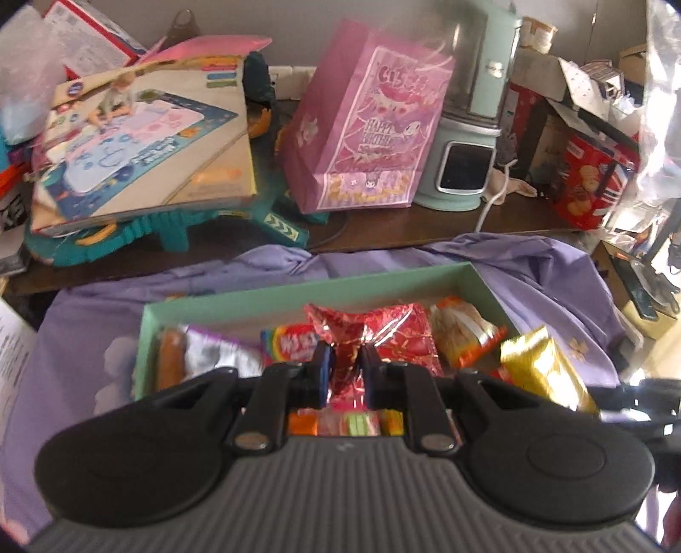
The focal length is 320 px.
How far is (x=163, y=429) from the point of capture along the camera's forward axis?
57 millimetres

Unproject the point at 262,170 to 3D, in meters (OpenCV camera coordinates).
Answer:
(-0.128, -0.165, 0.478)

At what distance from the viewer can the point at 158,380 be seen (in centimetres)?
24.2

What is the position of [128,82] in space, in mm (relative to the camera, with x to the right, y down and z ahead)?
(-303, -271, 308)

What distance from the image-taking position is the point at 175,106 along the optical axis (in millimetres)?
334

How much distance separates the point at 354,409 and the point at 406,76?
0.364 meters

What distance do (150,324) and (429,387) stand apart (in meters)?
0.289

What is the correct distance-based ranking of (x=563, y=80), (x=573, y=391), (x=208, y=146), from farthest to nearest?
1. (x=563, y=80)
2. (x=208, y=146)
3. (x=573, y=391)

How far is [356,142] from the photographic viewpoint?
0.378 meters

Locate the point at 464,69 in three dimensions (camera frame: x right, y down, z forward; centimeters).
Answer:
(19.4, -32.6, 40.2)

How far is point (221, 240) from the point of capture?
42.2 centimetres

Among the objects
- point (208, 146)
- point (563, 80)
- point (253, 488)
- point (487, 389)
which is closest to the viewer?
point (253, 488)

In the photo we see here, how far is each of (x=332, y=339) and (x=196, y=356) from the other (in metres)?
0.165

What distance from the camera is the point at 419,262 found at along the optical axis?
1.496ft

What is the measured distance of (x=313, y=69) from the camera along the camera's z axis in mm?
650

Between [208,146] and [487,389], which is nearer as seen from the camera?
[487,389]

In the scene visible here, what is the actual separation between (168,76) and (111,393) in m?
0.412

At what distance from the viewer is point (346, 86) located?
12.10 inches

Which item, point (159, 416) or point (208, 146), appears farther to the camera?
point (208, 146)

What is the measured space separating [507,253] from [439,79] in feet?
0.944

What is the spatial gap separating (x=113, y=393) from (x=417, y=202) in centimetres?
55.3

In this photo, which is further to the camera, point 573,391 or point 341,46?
point 341,46

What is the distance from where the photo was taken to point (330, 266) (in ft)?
1.374
